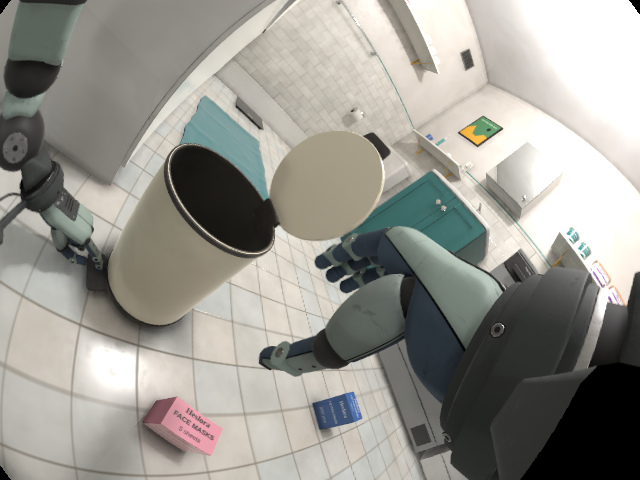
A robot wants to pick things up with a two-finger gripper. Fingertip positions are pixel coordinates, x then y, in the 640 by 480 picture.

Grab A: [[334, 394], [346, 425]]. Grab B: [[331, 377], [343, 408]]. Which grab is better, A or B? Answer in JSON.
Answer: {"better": "A", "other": "finger_hits_object"}

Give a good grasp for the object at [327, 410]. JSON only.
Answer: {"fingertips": [[337, 394], [345, 426]]}

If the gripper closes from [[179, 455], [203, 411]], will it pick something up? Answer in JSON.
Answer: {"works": true}

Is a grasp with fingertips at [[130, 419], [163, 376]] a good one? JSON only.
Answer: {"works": false, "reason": "misses"}

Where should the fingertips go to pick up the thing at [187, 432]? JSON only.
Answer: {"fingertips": [[184, 459], [187, 397]]}

